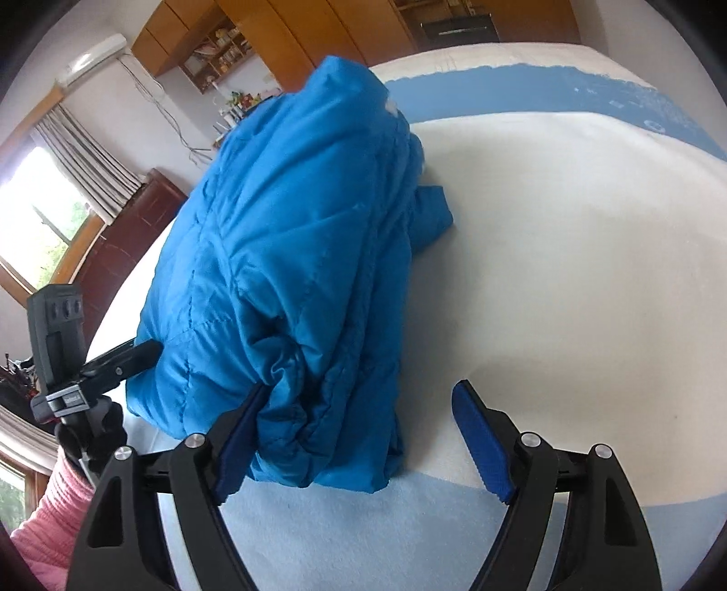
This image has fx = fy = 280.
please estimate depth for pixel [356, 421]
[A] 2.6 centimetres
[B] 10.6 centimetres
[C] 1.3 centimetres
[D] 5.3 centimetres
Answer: B
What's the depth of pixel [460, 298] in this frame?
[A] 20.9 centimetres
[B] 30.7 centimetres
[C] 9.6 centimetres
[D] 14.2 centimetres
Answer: D
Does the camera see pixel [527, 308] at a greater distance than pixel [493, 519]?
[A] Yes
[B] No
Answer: A
